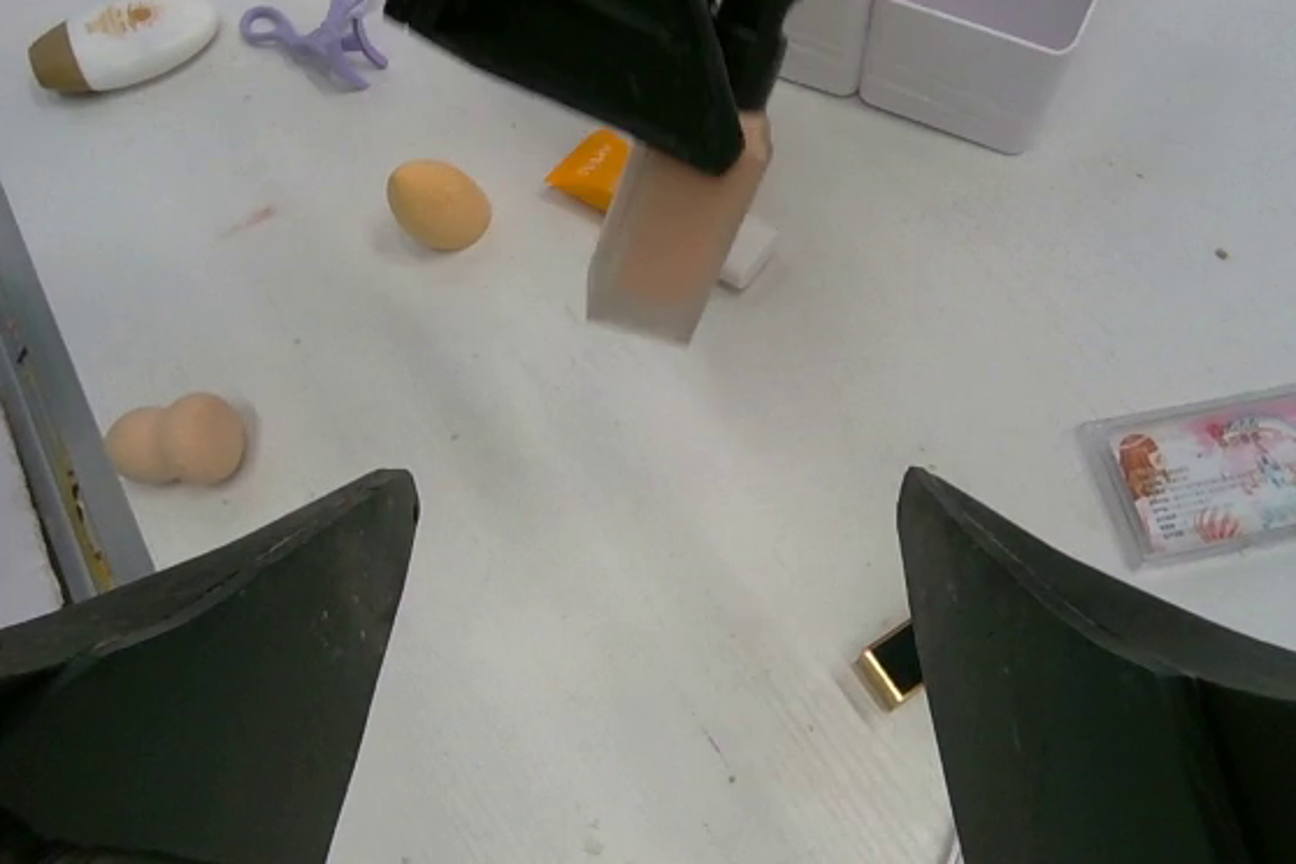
- will need to grip the beige egg-shaped sponge at pixel (442, 207), how wide is it
Answer in a sentence.
- I'd put it at 4.9cm.
- Need to know the nearer one: the beige egg-shaped sponge at pixel (442, 207) or the skin-tone bottle at pixel (674, 219). Tell me briefly.
- Closer: the skin-tone bottle
